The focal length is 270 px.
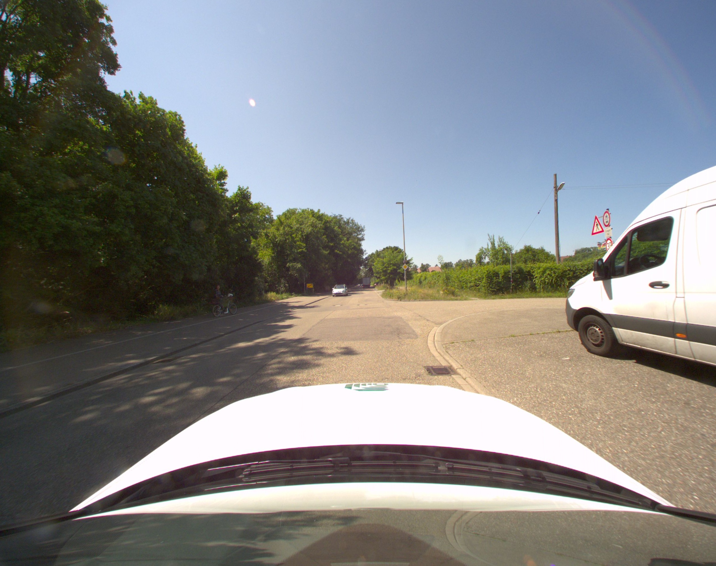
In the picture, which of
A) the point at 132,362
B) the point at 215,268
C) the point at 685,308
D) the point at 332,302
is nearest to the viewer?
the point at 685,308

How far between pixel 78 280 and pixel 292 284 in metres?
29.6

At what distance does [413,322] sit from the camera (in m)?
9.42

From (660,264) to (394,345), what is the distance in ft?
15.3

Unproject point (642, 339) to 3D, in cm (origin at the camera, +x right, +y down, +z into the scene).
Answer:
(401, 82, 384)

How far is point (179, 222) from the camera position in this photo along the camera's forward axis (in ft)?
37.8

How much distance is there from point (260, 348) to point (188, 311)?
33.1ft

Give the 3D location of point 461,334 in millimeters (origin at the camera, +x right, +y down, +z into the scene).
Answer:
(2593, 1384, 7052)

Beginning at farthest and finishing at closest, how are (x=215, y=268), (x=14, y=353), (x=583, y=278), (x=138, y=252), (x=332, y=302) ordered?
(x=332, y=302), (x=215, y=268), (x=138, y=252), (x=14, y=353), (x=583, y=278)

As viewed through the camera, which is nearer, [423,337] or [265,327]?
[423,337]

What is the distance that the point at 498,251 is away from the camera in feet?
93.6

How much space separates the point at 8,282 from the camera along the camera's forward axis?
33.3 ft

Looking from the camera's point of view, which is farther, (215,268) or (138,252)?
(215,268)

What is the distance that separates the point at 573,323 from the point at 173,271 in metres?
15.7

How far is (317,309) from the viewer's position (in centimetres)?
1766

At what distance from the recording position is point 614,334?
4.26 meters

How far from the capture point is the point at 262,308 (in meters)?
19.5

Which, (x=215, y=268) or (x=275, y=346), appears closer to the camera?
(x=275, y=346)

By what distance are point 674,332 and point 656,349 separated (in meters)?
0.41

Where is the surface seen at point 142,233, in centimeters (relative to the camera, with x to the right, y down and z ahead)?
(-929, -197, 1127)

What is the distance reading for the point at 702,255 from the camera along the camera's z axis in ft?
10.1

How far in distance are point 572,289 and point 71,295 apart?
15.4 metres

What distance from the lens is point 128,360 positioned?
248 inches
